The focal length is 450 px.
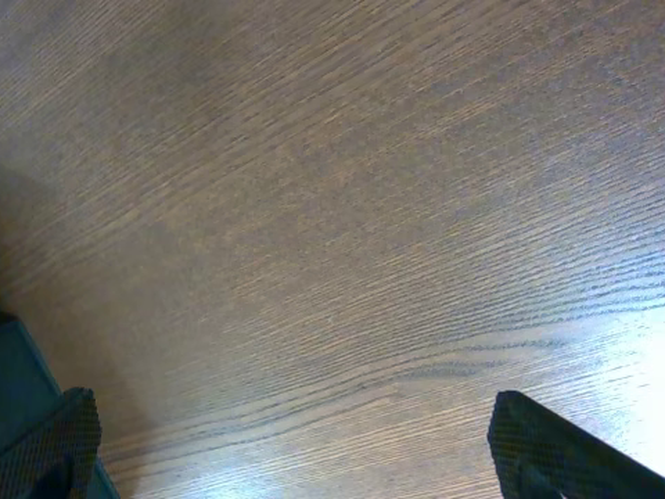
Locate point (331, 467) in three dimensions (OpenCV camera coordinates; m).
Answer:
(-0.001, 0.148, 0.306)

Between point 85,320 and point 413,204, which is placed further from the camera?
point 85,320

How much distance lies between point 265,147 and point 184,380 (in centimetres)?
17.4

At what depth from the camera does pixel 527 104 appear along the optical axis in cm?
23.6

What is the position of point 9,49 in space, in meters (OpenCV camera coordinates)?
(-0.218, -0.135, 0.282)

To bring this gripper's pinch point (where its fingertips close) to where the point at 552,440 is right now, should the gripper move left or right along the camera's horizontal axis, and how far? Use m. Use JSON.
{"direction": "right", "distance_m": 0.044}

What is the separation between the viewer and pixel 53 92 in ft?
0.93

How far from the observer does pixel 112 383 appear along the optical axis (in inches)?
12.88

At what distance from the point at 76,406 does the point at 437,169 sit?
0.21 metres

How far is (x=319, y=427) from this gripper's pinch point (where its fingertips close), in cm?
22.3

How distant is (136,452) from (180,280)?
152 millimetres

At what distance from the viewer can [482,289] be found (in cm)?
26.1

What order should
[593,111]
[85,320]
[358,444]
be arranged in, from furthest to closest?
[85,320], [358,444], [593,111]

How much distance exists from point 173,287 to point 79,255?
0.252 ft

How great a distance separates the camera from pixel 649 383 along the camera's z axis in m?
0.26

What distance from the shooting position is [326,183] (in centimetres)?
26.3

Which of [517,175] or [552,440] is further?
[517,175]

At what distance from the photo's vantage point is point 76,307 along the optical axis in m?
0.32

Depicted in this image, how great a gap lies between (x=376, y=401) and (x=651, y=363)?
5.94 inches

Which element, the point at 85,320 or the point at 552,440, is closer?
the point at 552,440

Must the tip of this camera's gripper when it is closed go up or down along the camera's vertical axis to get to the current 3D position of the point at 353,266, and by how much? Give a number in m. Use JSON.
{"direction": "up", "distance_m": 0.024}

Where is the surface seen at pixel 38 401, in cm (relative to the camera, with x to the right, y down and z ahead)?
(-22.2, 11.5, 31.9)

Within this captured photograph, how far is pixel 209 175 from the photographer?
10.85 inches

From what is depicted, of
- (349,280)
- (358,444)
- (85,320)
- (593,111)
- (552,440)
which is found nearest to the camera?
(552,440)

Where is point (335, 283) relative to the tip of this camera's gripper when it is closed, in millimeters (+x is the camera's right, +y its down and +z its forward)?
(10, -14, 181)

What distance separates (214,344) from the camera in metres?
0.30

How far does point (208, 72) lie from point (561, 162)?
20.1 centimetres
